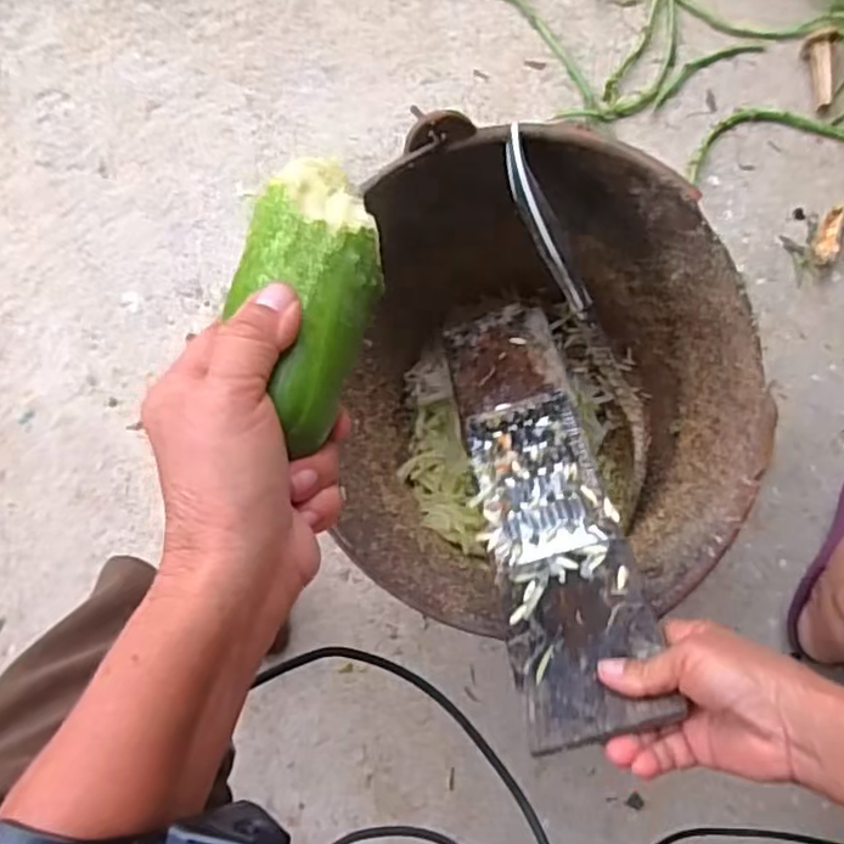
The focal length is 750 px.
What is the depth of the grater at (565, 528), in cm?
49.7
